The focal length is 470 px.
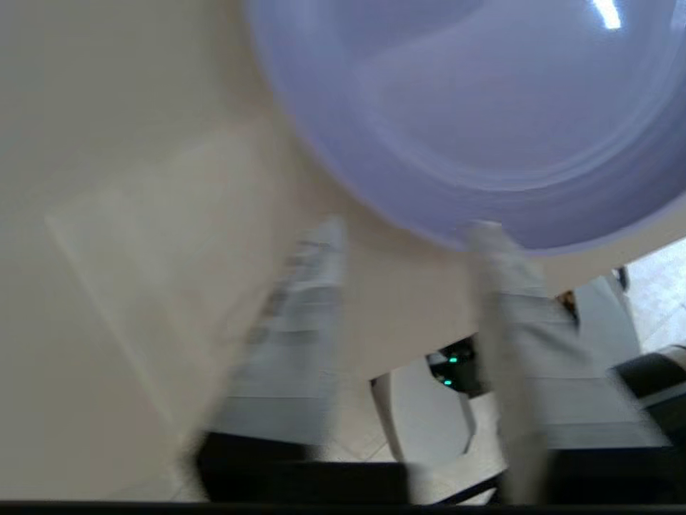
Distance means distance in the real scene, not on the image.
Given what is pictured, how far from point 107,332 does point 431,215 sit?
0.148 m

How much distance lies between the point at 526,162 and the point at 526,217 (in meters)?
0.025

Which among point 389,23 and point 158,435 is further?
point 158,435

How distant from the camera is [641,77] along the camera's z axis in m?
0.185

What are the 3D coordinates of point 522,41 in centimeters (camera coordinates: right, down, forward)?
(7.2, -8.6, 18.2)

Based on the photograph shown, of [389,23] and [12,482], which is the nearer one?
[389,23]

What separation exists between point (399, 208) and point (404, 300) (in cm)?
5.3

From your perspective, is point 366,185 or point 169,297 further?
point 169,297

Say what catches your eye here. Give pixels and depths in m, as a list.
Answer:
- plate (521, 106): 0.187 m

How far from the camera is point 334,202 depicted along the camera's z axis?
19.7cm

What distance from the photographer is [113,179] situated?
191 millimetres

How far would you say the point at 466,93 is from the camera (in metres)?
0.185

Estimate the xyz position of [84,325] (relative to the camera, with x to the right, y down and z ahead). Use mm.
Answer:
(-111, 29, 205)

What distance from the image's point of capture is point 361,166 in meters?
0.175

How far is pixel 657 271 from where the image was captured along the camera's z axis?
1178 mm

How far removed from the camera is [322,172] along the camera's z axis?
0.194 m

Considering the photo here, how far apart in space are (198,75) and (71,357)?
13.3cm

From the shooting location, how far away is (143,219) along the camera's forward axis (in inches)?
7.69
